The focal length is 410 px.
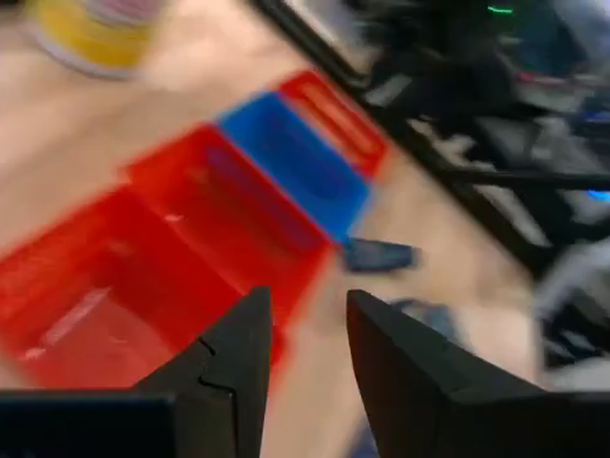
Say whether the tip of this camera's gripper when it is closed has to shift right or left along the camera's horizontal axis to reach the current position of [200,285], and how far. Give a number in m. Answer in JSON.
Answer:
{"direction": "left", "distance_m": 0.069}

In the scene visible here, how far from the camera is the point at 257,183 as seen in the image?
346 mm

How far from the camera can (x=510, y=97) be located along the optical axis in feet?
1.184

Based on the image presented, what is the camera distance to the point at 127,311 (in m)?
0.246

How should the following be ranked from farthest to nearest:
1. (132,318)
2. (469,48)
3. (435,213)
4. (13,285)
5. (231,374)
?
(435,213)
(469,48)
(132,318)
(13,285)
(231,374)

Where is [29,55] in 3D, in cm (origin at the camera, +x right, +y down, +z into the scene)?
(-21.8, -13.8, 30.8)

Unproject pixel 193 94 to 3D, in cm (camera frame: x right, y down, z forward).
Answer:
(-11.4, -13.7, 41.5)

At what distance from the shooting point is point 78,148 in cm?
29.1

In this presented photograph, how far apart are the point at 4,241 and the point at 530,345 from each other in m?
0.614

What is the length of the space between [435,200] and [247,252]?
402mm

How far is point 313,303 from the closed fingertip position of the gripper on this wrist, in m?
0.252

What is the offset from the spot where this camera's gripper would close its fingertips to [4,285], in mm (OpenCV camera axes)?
(-143, 6, 72)

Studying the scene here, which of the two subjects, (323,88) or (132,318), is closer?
(132,318)

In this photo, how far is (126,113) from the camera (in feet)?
1.120

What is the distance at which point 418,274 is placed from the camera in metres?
0.491

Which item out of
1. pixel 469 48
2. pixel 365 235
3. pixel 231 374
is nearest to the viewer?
pixel 231 374

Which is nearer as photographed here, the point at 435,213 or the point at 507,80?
the point at 507,80

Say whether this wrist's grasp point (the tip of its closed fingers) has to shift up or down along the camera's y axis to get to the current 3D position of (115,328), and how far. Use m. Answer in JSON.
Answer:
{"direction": "down", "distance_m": 0.039}

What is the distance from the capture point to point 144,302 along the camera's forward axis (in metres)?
0.256

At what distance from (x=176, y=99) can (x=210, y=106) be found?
0.040 m

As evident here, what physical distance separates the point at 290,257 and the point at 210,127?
0.424 feet

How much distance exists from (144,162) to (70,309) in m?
0.101

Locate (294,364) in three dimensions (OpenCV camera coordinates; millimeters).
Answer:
(-9, 102, 309)

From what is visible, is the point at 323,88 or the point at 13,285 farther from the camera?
the point at 323,88

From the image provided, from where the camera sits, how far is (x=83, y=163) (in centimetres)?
28.7

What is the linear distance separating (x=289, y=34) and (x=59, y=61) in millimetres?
397

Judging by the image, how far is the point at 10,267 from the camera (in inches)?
7.19
